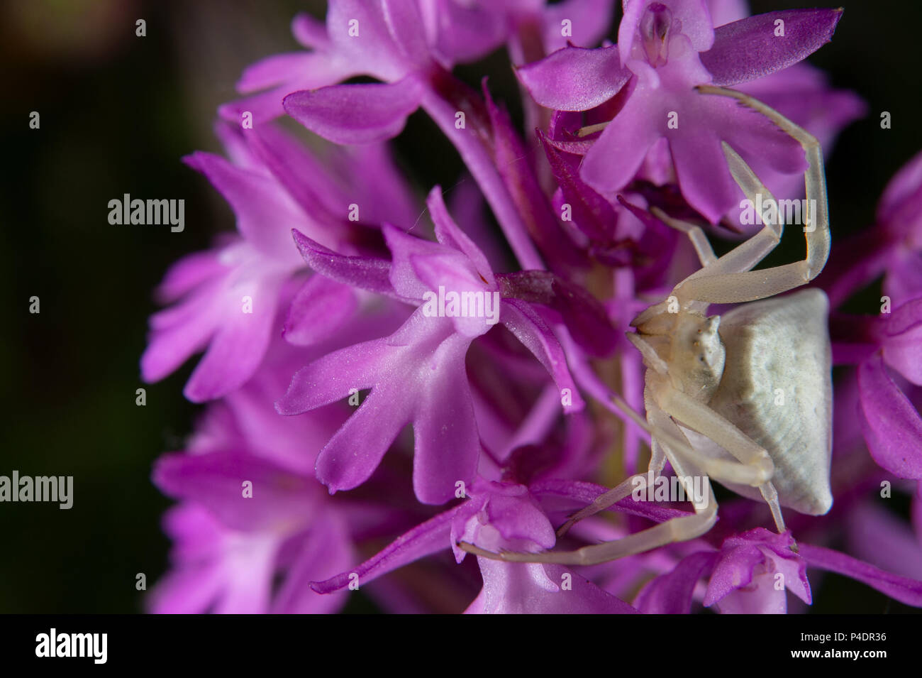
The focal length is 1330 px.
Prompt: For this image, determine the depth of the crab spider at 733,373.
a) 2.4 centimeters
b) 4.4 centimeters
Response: b) 4.4 centimeters

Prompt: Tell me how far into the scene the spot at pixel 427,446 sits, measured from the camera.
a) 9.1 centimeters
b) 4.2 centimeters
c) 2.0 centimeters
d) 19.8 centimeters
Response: b) 4.2 centimeters

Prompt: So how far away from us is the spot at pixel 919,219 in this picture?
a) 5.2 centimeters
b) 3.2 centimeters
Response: a) 5.2 centimeters

